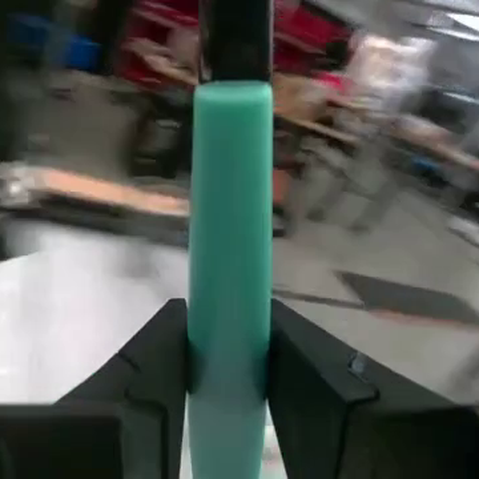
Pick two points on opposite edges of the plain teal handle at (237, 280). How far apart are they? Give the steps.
Real size ≈ 1.5 cm
Edges: (191, 279), (271, 281)
Size in the image = √((271 − 191)² + (281 − 279)²) = 80 px
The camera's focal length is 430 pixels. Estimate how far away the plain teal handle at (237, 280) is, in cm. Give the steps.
Distance = focal length × real size ÷ size in the image = 430 × 1.5 ÷ 80 = 8.1 cm
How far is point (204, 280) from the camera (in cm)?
8.1
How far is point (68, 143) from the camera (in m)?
2.947
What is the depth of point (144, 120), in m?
2.984
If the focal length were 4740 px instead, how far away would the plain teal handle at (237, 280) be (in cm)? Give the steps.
Distance = focal length × real size ÷ size in the image = 4740 × 1.5 ÷ 80 = 88.9 cm
